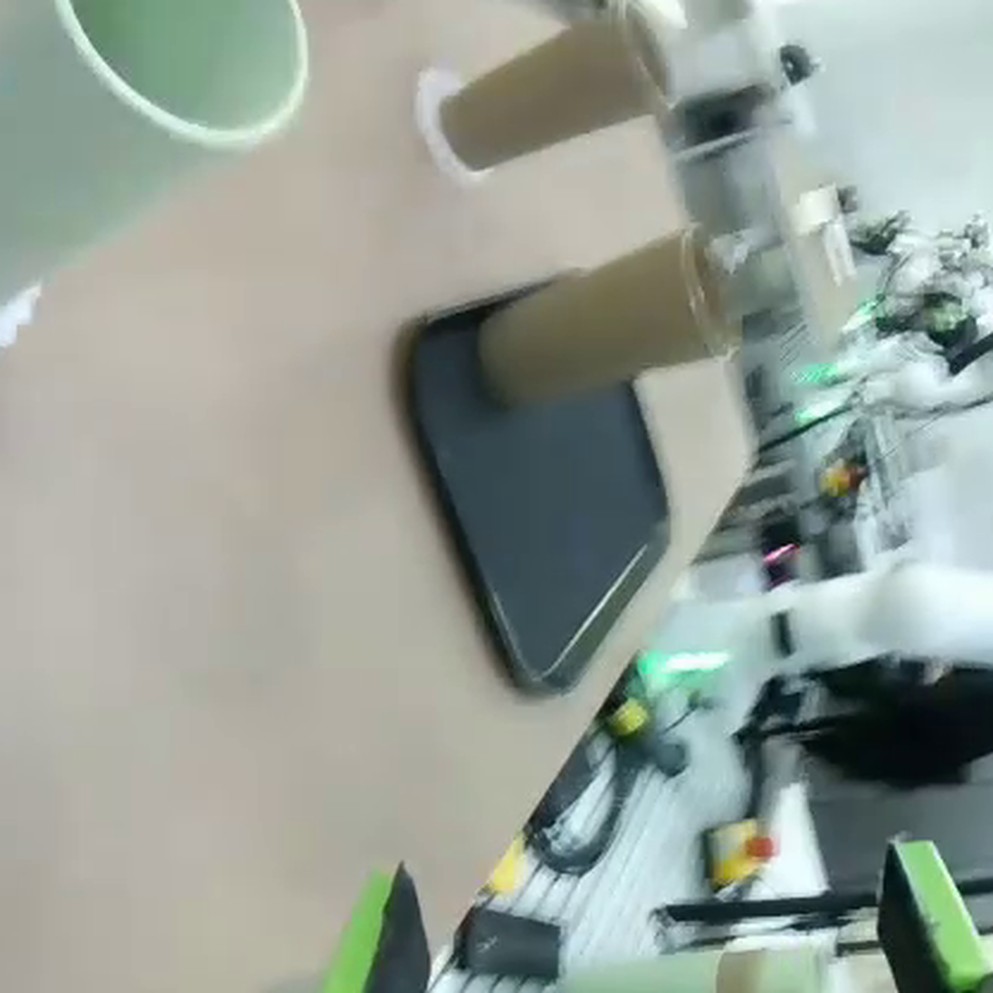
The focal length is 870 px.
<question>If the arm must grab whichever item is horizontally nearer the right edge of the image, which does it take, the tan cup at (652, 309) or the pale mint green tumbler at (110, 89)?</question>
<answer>the tan cup</answer>
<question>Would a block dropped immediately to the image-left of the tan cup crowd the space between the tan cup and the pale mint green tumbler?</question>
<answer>yes</answer>
